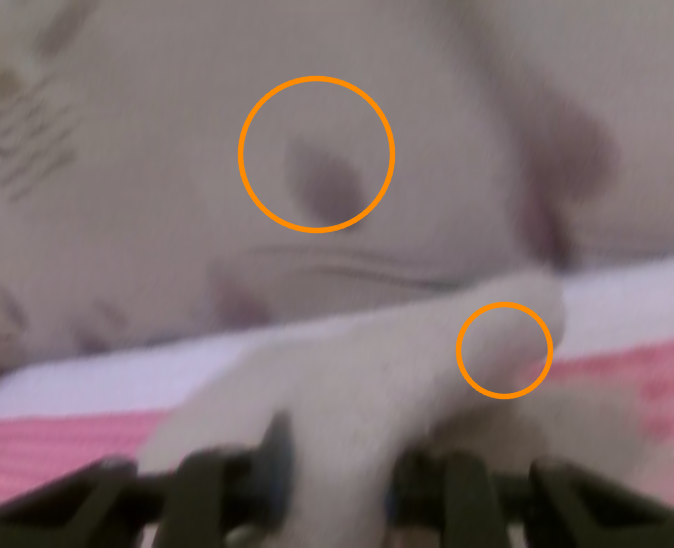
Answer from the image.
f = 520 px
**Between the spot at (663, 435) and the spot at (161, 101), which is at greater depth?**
spot at (161, 101)

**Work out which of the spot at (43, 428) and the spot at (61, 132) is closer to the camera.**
spot at (61, 132)

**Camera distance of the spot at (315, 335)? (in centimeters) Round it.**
43

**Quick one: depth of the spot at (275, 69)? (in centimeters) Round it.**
33

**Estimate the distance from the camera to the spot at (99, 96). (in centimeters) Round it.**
38

